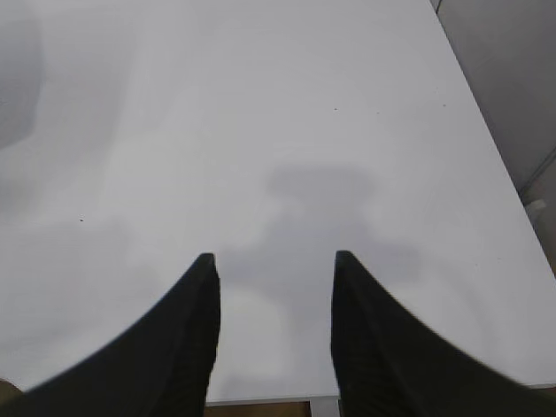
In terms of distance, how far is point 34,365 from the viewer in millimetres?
301

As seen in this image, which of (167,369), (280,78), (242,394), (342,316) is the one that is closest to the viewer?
(167,369)

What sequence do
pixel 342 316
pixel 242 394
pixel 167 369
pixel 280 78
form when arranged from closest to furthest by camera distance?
pixel 167 369
pixel 342 316
pixel 242 394
pixel 280 78

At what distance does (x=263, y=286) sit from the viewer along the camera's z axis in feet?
1.10

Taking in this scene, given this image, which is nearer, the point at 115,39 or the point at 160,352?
the point at 160,352

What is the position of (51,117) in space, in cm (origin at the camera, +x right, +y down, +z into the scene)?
(-21.5, -8.7, 41.3)

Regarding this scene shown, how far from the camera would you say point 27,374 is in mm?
298

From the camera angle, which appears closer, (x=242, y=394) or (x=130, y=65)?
(x=242, y=394)

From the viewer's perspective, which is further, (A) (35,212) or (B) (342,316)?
(A) (35,212)

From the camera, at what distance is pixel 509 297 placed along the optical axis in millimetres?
341

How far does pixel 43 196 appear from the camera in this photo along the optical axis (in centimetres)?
36.9

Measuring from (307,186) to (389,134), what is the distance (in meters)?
0.10

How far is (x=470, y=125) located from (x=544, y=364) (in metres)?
0.23

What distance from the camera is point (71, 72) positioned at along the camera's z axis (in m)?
0.45

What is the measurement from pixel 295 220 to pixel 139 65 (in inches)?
9.63

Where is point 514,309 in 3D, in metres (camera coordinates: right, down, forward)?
(0.180, 0.076, 0.336)

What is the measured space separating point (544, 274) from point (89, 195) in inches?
14.90

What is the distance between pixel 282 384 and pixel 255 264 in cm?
9.0

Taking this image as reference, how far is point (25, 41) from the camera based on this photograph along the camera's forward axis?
0.47 metres

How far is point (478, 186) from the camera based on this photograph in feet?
1.29

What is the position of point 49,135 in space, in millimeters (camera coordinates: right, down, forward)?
(-211, -67, 402)

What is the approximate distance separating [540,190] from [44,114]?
0.55 meters

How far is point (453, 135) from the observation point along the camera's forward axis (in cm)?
42.4
